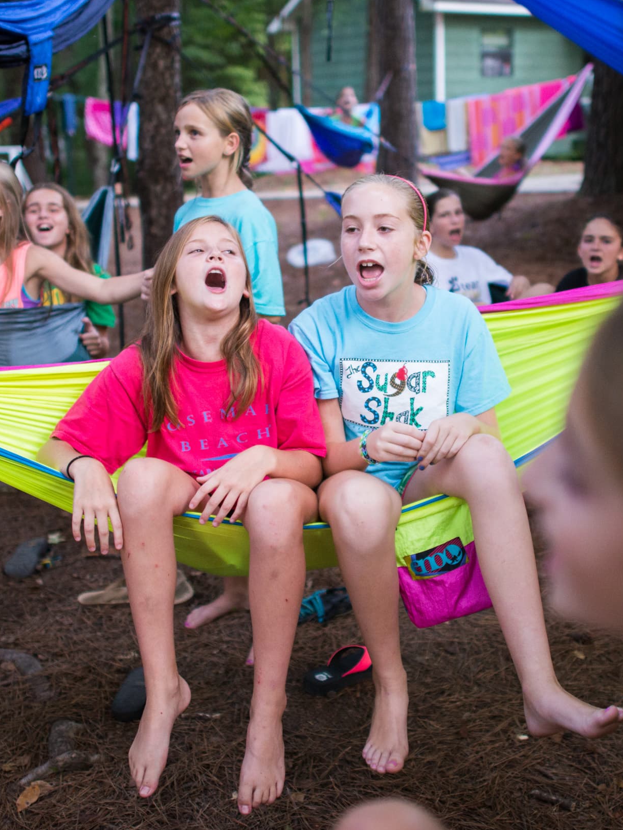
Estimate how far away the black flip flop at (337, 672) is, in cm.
194.4
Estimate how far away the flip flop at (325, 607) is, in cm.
227.1
